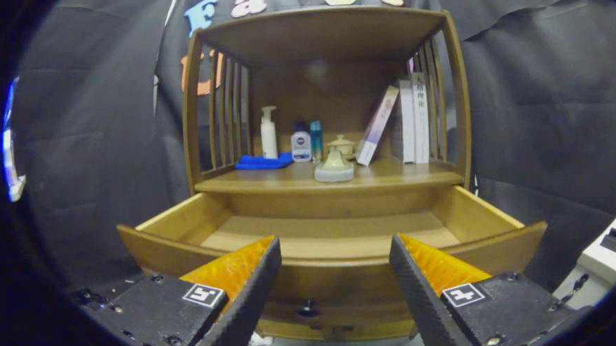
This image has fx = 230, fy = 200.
Which one is farther, camera-wise: the folded blue cloth at x=263, y=162 or the pale lidded pot at x=334, y=166?
The folded blue cloth
From where this photo was taken, how far away is the white pump bottle at x=268, y=134? Round it.
~67 centimeters
Please compute the straight-line distance between the folded blue cloth at x=263, y=162 and the wooden cabinet at x=330, y=35. Round it.
~42 centimeters
The countertop at x=387, y=175 is how far from the camera? Round it.
~44 centimeters
What distance is the wooden cabinet at x=330, y=35 from the camera at? Round it.
~46 centimeters
Give an estimate of the distance between the surface at x=480, y=186 and the pale lidded pot at x=334, y=166. Round it.
~94 centimeters
